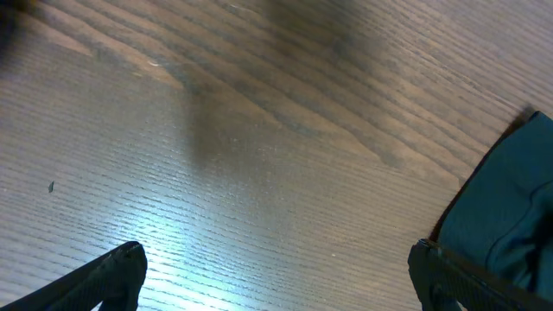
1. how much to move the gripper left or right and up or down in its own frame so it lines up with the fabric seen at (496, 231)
right 0.197 m; down 0.099 m
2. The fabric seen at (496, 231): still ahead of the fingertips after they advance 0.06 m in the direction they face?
yes
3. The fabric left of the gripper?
no
